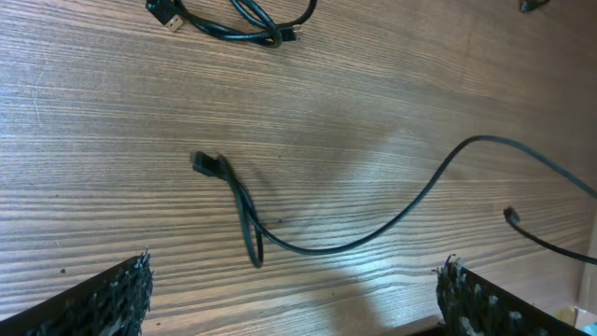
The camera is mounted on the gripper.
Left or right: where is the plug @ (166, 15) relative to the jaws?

left

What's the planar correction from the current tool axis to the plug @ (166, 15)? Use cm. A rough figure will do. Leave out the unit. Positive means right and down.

-10, -8

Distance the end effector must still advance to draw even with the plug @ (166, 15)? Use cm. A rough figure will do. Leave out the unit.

18

